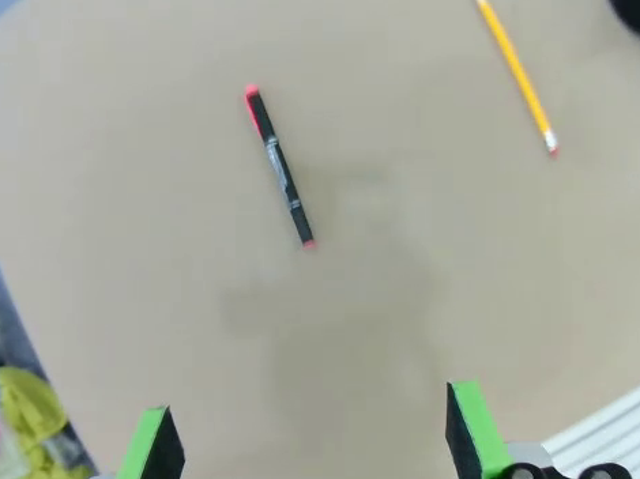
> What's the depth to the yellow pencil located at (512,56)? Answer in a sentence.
I'd say 373mm.
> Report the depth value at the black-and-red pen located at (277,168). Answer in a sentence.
Its depth is about 384mm.
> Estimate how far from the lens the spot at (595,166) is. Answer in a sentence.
The depth is 377mm.
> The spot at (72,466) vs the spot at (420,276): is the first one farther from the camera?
yep
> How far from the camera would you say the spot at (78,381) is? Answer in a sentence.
I'd estimate 417mm.
